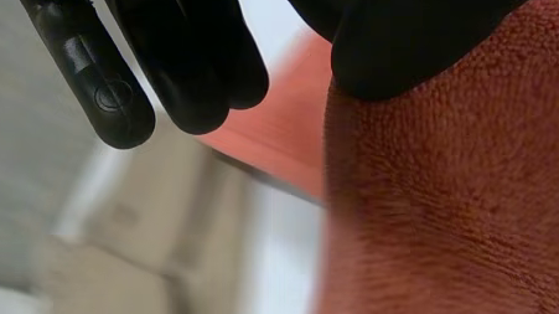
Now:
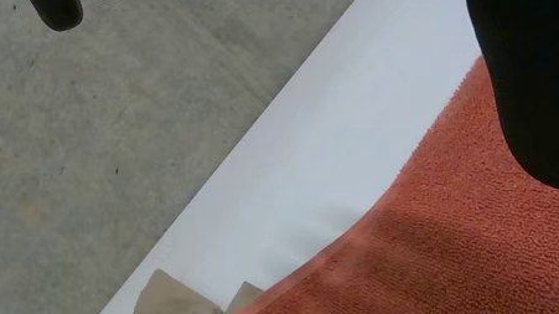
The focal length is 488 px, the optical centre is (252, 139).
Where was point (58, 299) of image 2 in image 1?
[55, 158]
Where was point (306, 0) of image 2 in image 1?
out of view
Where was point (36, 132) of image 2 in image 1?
out of view
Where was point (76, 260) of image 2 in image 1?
[60, 121]
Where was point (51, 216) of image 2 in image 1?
[26, 86]
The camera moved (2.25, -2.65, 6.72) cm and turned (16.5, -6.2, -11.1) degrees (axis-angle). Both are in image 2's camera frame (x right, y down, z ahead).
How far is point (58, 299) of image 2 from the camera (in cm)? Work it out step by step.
In image 1: (55, 158)
Lens distortion: small
Corrected for the turn = (55, 158) rotated by (-16.5, 6.2, 11.1) degrees = (94, 266)
Parallax in x = 94 - 58 = 36 px
Pixels from centre = 94 - 252 = -158 px
Depth = (focal length * move right - pixels from centre * move ahead) / parallax = (488 * 2.25 - (-158) * 6.72) / 36 = (1098 - (-1061.76)) / 36 = 2159.76 / 36 = 60.0 cm
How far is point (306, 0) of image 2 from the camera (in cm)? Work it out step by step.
In image 1: out of view, so can't triangulate
Depth ≈ 70.4 cm
